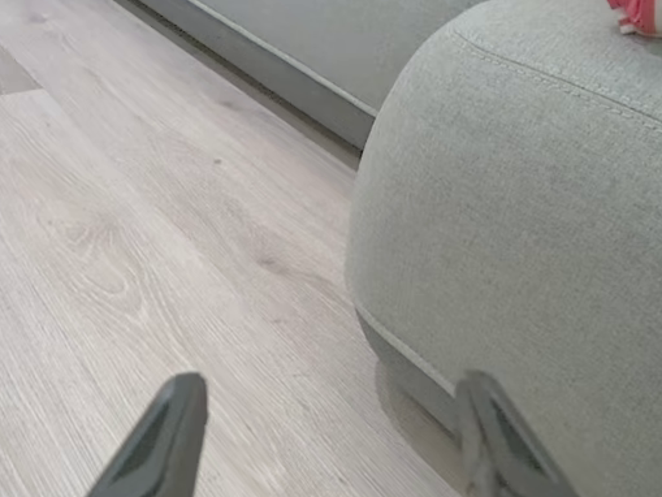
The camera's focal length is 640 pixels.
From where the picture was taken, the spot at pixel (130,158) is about 922 mm away.
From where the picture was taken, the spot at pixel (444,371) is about 454 mm away.
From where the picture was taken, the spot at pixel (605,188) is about 335 mm away.
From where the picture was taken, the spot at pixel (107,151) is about 929 mm away.
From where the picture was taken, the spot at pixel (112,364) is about 606 mm away.
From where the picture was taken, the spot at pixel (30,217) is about 783 mm away.
